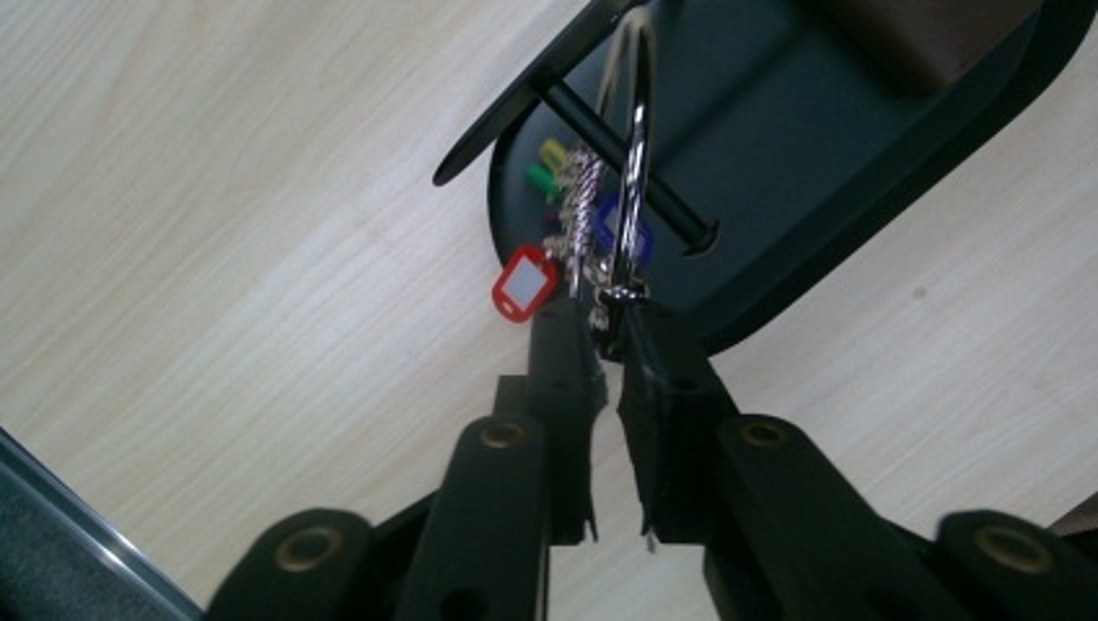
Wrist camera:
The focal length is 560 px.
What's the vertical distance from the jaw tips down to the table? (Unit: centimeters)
~17.0 centimeters
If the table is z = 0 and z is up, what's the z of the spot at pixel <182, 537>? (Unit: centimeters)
~0.0 centimeters
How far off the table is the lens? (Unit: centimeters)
~28.1 centimeters
